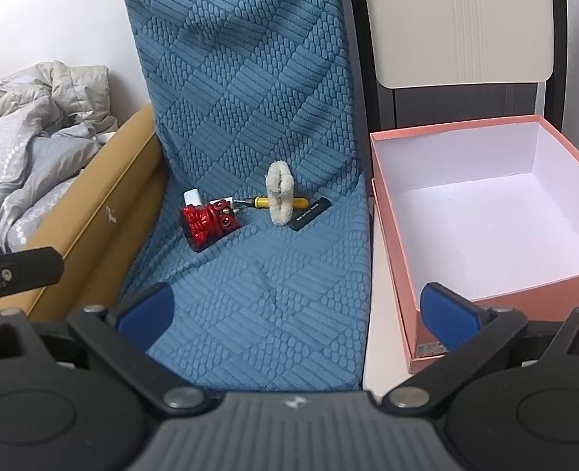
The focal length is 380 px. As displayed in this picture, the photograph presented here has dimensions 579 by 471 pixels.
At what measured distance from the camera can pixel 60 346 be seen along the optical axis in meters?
0.077

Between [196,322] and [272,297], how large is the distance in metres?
0.112

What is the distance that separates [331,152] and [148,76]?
1.117 feet

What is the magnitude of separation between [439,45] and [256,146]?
0.337 metres

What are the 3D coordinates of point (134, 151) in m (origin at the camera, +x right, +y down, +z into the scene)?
(-0.263, -0.137, 0.593)

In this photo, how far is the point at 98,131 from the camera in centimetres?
89.0

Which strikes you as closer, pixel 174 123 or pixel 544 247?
pixel 544 247

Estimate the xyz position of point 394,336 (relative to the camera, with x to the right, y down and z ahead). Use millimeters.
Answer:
(125, 123, 433)

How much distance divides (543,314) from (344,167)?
400 millimetres

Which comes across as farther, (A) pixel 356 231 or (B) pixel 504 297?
(A) pixel 356 231

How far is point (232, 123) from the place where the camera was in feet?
1.975

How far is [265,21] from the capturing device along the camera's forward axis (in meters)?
0.492

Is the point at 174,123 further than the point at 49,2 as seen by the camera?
No

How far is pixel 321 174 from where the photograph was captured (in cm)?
62.9

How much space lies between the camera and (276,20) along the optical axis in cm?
49.0

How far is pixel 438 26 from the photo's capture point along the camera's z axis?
0.450 metres

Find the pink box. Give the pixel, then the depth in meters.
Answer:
(514,237), 0.487 meters

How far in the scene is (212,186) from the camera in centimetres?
67.1
